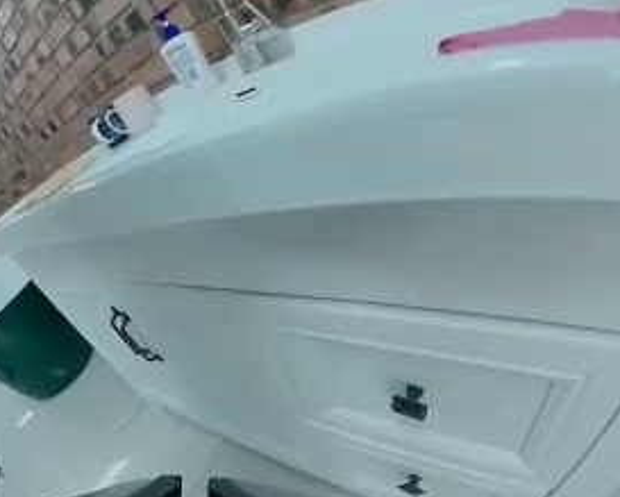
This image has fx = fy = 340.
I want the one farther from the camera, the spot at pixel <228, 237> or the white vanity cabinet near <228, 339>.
the white vanity cabinet near <228, 339>
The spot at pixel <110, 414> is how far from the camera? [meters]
1.041 meters
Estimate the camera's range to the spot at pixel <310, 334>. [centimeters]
31.0 centimeters
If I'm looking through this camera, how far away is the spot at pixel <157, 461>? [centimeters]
84.5 centimeters
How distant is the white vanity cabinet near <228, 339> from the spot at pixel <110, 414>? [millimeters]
1056 millimeters
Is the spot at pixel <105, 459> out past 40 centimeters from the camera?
yes
